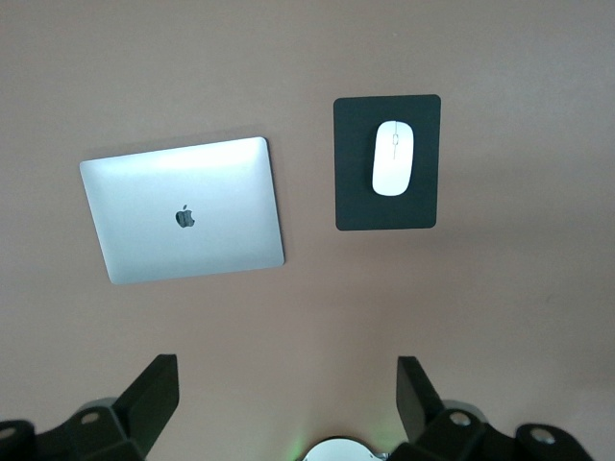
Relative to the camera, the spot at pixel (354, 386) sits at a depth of 69 cm.
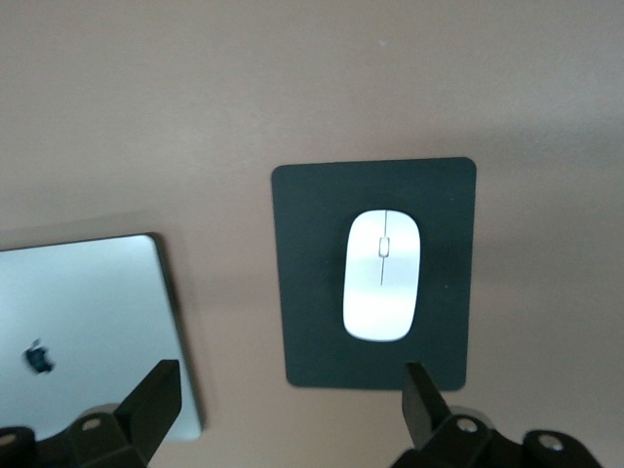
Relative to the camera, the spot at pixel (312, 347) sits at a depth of 35 cm.
